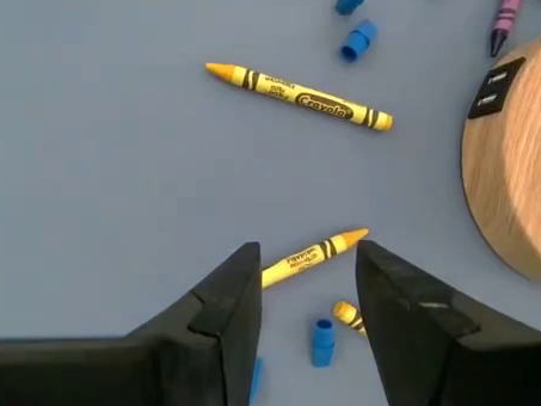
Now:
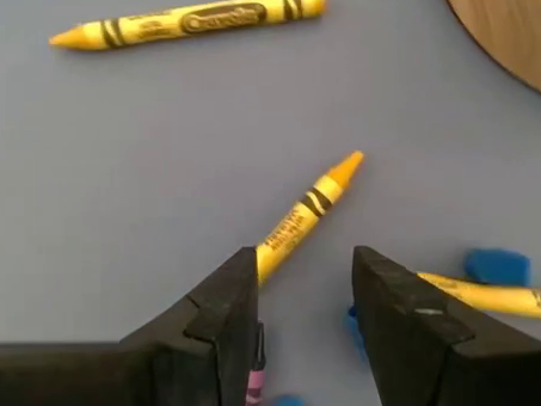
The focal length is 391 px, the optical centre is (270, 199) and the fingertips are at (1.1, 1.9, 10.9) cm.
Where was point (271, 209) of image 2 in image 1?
[298, 241]
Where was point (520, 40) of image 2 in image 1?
[488, 207]
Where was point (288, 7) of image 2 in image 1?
[367, 118]
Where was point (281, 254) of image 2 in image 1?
[293, 272]
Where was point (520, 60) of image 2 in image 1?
[483, 217]
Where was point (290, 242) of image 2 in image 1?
[302, 267]
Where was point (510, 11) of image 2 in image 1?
[490, 189]
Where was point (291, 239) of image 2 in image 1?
[304, 265]
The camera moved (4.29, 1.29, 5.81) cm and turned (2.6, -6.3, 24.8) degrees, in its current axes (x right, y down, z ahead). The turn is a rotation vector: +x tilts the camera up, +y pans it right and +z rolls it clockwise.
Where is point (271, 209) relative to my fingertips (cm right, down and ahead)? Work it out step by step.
Same point in image 1: (298, 241)
Lens distortion: small
Corrected for the turn = (298, 241) rotated by (-2.6, 6.3, -24.8) degrees = (360, 234)
Parallax in x = 360 - 271 = 89 px
Pixels from centre = 360 - 270 = 90 px
Depth = (focal length * move right - pixels from centre * move ahead) / parallax = (391 * 4.29 - 90 * 5.81) / 89 = (1677.39 - 522.9) / 89 = 1154.49 / 89 = 13.0 cm
Right of the camera = (x - centre x) * depth / focal length = (271 - 270) * 13.0 / 391 = 0.0 cm
Down from the camera = (y - centre y) * depth / focal length = (209 - 199) * 13.0 / 391 = 0.3 cm
From the fingertips = (right, down, depth) - fingertips = (0.0, 0.3, 13.0) - (1.1, 1.9, 10.9) = (-1.1, -1.6, 2.1) cm
Is that point where the fingertips would close? no
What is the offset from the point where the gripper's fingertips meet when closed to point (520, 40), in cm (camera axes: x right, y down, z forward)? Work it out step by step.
Same point in image 1: (488, 207)
Lens distortion: small
Corrected for the turn = (488, 207) rotated by (-2.6, 6.3, -24.8) degrees = (532, 117)
Parallax in y = 117 - 40 = 77 px
Pixels from centre = 117 - 199 = -82 px
Depth = (focal length * move down - pixels from centre * move ahead) / parallax = (391 * 1.29 - (-82) * 5.81) / 77 = (504.39 - (-476.42)) / 77 = 980.81 / 77 = 12.7 cm
Right of the camera = (x - centre x) * depth / focal length = (520 - 270) * 12.7 / 391 = 8.1 cm
Down from the camera = (y - centre y) * depth / focal length = (40 - 199) * 12.7 / 391 = -5.2 cm
From the fingertips = (right, down, depth) - fingertips = (8.1, -5.2, 12.7) - (1.1, 1.9, 10.9) = (7.0, -7.1, 1.8) cm
Is that point where the fingertips would close? no
